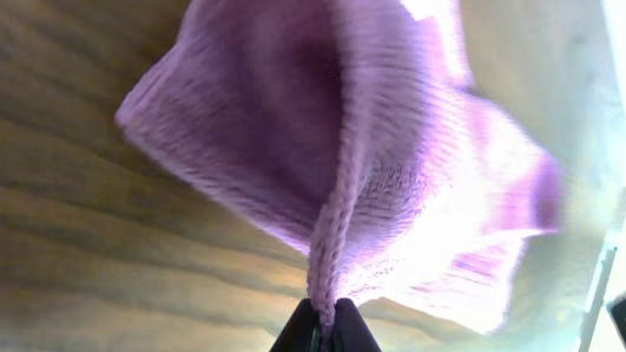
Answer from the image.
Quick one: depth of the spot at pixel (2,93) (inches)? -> Maybe 3 in.
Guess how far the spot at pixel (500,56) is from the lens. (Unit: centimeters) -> I'd estimate 24 cm.
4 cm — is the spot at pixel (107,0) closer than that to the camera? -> no
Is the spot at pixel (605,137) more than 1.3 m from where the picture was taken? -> no
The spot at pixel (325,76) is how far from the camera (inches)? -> It's roughly 5 in from the lens.
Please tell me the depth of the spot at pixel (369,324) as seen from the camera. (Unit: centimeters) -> 19 cm from the camera.
